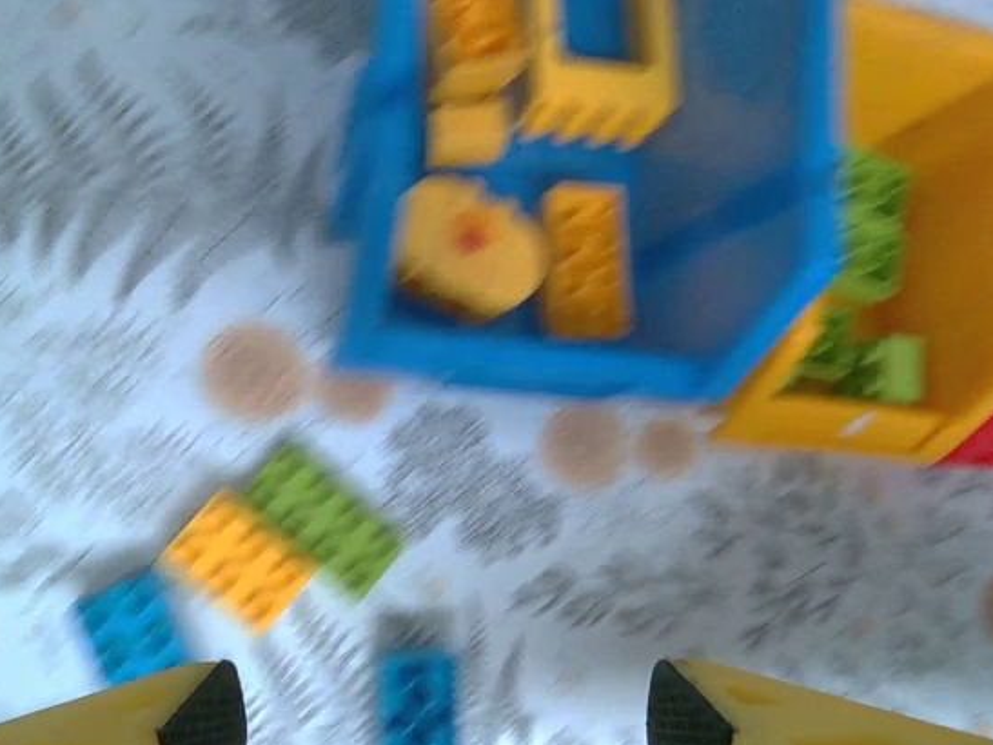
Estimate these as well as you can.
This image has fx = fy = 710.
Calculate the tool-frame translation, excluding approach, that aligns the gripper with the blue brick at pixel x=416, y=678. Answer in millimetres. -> Left 9 millimetres and down 132 millimetres
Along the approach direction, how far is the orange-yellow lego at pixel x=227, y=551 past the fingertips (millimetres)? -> 146 millimetres
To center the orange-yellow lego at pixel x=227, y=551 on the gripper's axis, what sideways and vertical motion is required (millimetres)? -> Left 78 millimetres and down 80 millimetres
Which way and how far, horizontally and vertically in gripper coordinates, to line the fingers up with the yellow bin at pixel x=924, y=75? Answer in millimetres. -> Right 213 millimetres and up 80 millimetres
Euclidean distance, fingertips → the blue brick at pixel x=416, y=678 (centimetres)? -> 18.9 centimetres
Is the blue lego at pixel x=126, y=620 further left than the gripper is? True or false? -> True
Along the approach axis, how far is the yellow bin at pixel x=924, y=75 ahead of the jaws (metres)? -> 0.277 metres
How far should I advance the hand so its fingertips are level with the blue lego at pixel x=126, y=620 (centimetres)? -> 12.7 centimetres
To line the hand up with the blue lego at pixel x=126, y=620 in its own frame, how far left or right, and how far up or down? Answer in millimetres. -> Left 112 millimetres and down 97 millimetres
